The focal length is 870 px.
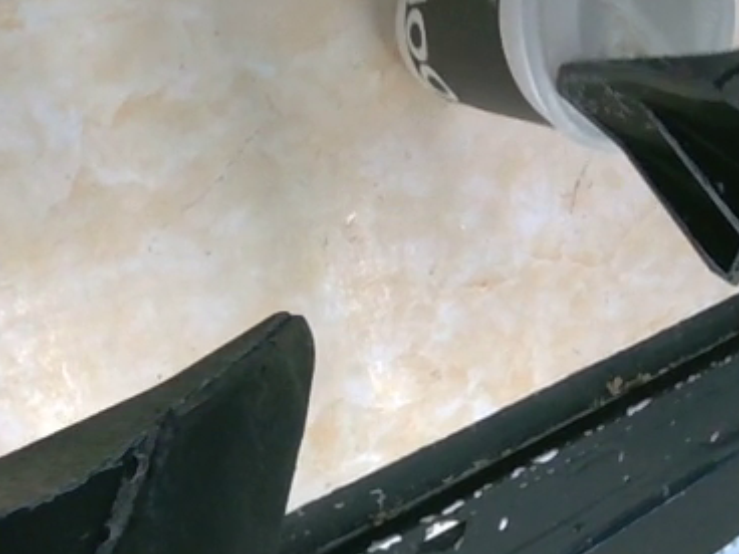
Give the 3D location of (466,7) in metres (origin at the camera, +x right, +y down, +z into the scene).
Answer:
(0.032, -0.090, 0.282)

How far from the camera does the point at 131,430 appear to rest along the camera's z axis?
101mm

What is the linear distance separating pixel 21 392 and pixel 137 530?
267mm

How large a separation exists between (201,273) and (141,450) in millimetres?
266

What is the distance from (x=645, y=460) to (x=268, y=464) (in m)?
0.39

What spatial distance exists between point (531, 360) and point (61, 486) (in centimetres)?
36.4

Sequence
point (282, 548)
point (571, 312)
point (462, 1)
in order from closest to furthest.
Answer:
point (462, 1) < point (282, 548) < point (571, 312)

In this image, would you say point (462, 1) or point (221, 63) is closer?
point (462, 1)

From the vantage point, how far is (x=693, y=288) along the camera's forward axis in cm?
47.0

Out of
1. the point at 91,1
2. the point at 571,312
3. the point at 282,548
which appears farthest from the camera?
the point at 571,312

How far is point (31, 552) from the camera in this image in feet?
0.24

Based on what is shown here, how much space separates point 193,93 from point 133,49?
0.03m

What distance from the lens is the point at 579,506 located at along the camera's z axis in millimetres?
457

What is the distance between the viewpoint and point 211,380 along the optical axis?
0.382ft

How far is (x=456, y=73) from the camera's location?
0.31 metres

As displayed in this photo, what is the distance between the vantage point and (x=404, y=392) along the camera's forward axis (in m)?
0.40

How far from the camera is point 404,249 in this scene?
39.1cm

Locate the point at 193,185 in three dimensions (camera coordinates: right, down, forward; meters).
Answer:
(-0.065, -0.036, 0.349)

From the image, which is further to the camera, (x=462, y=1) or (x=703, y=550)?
(x=703, y=550)

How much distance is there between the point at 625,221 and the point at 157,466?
15.04 inches

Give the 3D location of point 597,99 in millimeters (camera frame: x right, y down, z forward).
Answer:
(65, -51, 238)

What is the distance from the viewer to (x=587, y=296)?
0.44 meters

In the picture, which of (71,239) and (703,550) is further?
(703,550)
